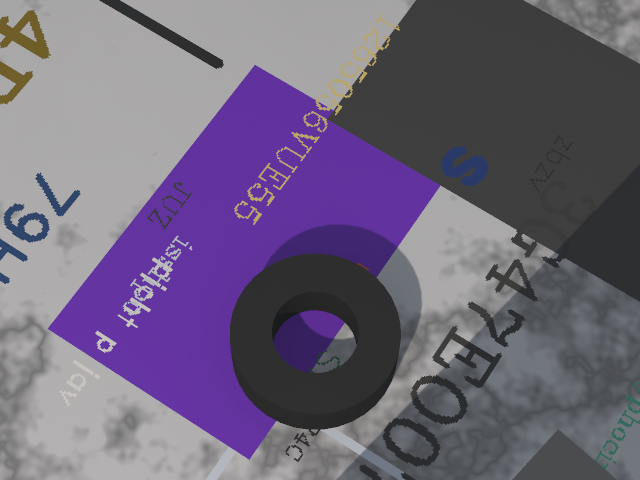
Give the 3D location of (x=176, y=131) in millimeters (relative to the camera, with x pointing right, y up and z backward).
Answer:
(-58, 44, -608)

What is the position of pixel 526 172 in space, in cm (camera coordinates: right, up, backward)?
(8.3, 2.7, -60.3)

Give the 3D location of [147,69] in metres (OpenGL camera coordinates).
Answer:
(-0.071, 0.070, -0.620)

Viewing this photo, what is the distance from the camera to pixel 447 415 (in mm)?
561

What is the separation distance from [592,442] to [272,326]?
0.126m

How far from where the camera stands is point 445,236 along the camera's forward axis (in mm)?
591

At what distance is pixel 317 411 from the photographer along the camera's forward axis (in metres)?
0.540

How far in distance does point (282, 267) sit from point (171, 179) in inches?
2.63

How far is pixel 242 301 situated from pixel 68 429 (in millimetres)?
80

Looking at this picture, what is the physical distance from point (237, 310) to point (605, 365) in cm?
14.1

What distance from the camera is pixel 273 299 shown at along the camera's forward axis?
558 mm

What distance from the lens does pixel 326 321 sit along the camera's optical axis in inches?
22.65

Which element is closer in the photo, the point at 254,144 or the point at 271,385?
the point at 271,385

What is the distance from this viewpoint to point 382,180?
60.0cm

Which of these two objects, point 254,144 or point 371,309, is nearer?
point 371,309

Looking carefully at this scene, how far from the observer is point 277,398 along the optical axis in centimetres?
54.2

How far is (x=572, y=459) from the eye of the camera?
377mm

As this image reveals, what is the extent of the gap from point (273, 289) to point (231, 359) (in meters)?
0.032

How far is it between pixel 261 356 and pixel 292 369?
0.49 inches

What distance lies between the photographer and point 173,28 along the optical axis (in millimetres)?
628
